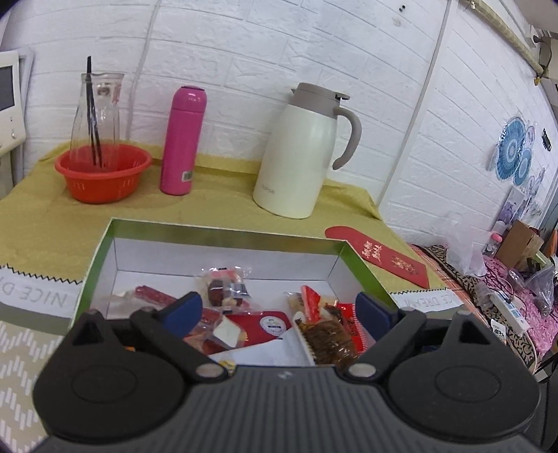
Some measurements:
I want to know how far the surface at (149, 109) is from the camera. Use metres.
0.425 metres.
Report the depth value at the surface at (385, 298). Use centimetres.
25.3 centimetres.
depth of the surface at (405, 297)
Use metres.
0.380 metres.
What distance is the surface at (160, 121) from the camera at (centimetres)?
44.8 centimetres.
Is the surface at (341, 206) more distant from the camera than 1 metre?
No.
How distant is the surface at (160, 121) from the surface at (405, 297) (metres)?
0.558 metres.
